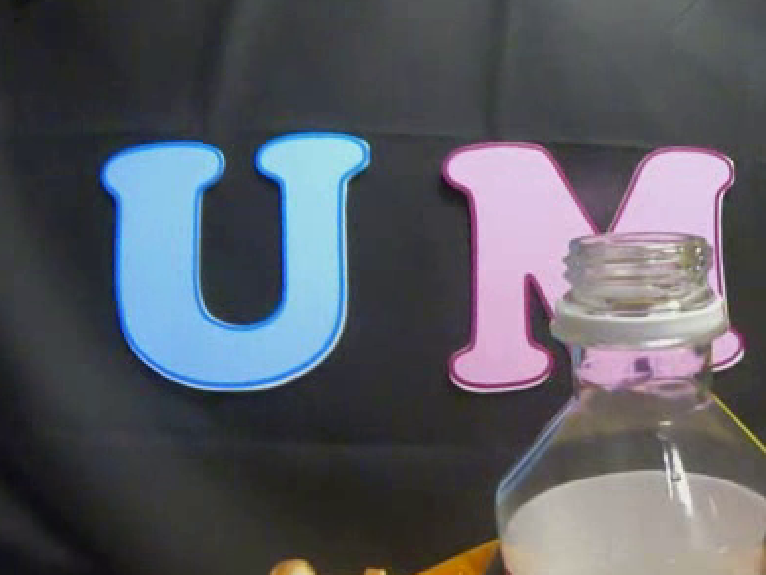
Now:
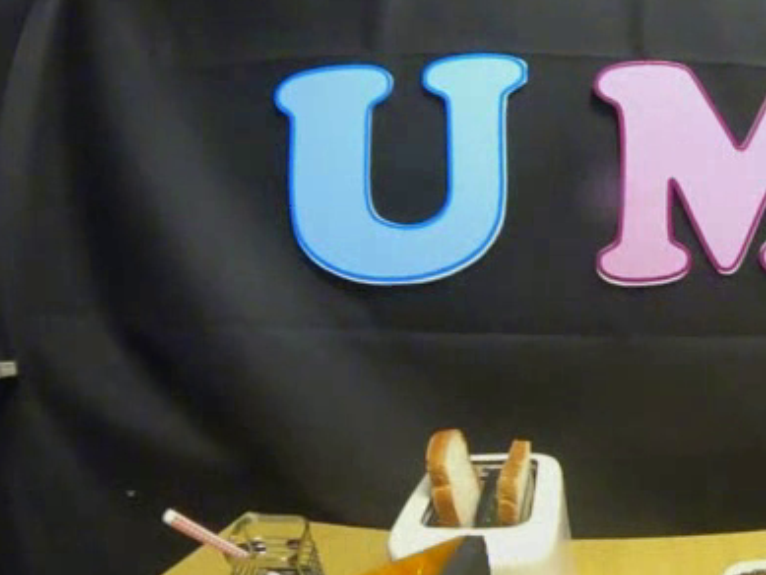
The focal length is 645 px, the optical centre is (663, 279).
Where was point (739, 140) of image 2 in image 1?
[601, 228]
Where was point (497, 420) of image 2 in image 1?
[345, 539]
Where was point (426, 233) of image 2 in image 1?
[261, 334]
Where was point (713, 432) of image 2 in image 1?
hidden
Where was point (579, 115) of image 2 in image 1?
[427, 203]
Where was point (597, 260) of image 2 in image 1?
[449, 365]
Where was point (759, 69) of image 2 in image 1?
[623, 149]
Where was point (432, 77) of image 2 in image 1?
[266, 159]
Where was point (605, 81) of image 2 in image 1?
[455, 165]
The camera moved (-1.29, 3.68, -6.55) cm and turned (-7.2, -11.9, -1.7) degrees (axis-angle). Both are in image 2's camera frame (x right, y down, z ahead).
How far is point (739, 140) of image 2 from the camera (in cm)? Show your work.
In image 1: (601, 228)
Lens distortion: too large to triangulate
Depth by eye ≈ 76.6 cm
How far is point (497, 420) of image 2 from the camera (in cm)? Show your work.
In image 1: (345, 539)
Lens distortion: too large to triangulate
Depth by eye ≈ 71.8 cm
